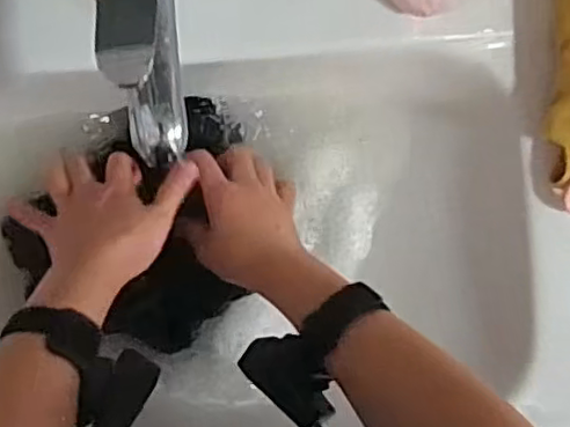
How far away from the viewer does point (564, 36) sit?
55.6 centimetres

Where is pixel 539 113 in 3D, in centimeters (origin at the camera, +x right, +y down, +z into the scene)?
(18.6, -7.3, 56.4)

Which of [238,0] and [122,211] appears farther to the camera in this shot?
[238,0]

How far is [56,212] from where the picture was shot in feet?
1.756

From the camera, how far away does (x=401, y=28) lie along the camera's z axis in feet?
1.909

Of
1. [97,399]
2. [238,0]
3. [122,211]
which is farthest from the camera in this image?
[238,0]

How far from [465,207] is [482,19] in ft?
0.479

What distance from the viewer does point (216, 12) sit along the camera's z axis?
0.580 m

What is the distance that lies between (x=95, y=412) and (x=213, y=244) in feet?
0.519

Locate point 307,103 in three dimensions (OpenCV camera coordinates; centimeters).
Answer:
(1.7, -9.1, 61.9)

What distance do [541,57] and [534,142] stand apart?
0.208 ft

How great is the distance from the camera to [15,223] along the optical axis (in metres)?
0.563

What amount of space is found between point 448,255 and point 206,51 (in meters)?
0.259

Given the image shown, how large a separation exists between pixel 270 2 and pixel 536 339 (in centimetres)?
33.6

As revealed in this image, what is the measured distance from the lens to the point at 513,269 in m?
0.588

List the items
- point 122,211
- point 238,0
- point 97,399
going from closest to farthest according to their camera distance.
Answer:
point 97,399, point 122,211, point 238,0

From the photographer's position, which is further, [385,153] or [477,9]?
[385,153]

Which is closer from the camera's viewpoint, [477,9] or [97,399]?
[97,399]

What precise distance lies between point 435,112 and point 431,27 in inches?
2.64

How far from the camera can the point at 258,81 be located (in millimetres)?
609

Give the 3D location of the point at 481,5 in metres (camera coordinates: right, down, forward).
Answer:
(0.141, -0.152, 0.558)

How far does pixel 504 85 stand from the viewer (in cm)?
57.0

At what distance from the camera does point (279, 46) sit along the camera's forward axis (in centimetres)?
59.8
